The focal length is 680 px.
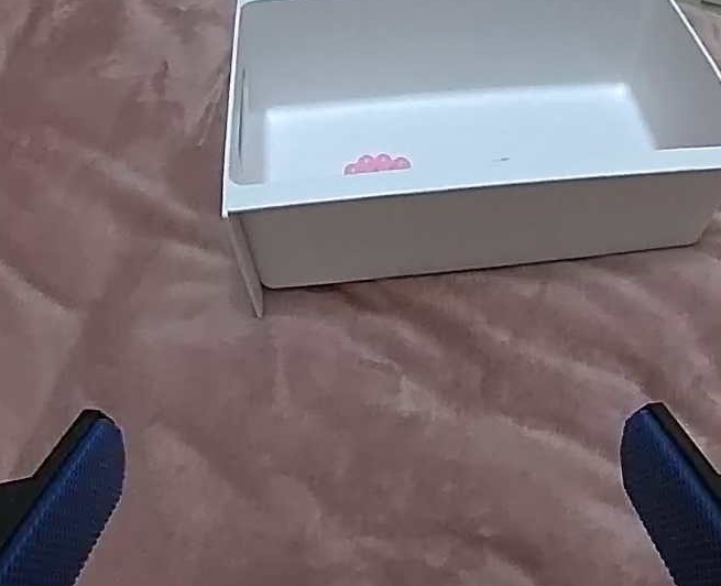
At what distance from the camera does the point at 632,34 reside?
43.4cm

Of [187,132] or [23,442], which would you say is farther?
[187,132]

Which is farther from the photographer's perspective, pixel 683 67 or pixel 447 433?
pixel 683 67

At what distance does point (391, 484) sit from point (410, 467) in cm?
1.3

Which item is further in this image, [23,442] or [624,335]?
[624,335]

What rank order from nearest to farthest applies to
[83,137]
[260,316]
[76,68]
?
[260,316] < [83,137] < [76,68]

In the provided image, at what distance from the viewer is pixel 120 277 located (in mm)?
392

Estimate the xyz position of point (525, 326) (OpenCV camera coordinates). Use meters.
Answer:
(0.093, 0.020, 0.376)

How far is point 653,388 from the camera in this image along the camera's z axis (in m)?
0.352

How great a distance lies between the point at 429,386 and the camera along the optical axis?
36.1 centimetres

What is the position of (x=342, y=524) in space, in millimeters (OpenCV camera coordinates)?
(-9, 113, 317)

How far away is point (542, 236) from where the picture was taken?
0.370 meters

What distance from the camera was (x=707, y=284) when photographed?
0.380m

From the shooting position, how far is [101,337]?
36.8cm

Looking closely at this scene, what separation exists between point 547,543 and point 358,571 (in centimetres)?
9.3

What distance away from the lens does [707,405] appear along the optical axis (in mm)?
342

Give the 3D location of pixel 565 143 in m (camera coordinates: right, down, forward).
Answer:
(0.144, -0.103, 0.451)

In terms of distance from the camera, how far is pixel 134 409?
1.134 feet

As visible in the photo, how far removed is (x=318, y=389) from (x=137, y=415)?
99mm

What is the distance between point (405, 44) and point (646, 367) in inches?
10.26

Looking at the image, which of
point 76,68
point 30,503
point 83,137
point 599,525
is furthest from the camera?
point 76,68

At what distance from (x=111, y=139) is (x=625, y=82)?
0.382m

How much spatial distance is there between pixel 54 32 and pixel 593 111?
0.463 m
